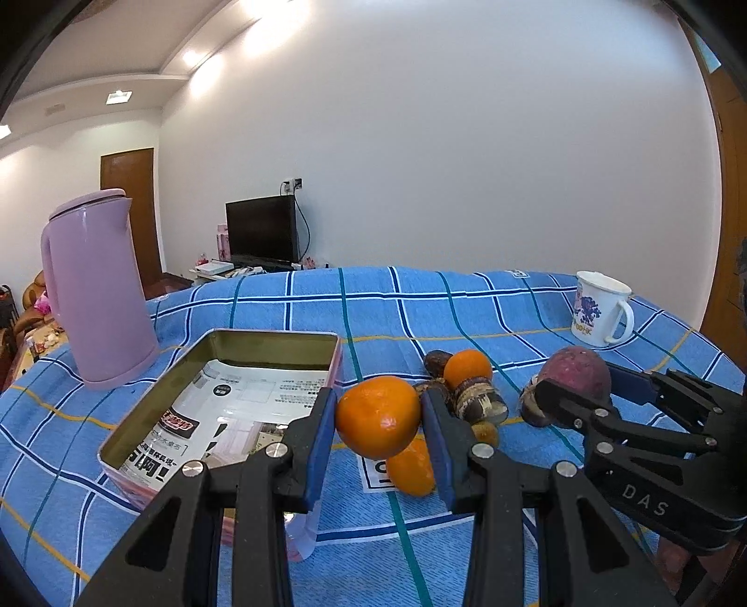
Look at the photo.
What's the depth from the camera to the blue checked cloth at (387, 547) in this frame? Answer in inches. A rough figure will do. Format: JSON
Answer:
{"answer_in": 5}
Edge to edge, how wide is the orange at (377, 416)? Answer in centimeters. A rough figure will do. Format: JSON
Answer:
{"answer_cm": 3}
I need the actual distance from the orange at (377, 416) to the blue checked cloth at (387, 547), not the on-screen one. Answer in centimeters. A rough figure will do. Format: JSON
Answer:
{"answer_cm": 10}
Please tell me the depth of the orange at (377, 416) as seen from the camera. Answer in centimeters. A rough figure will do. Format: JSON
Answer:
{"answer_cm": 10}
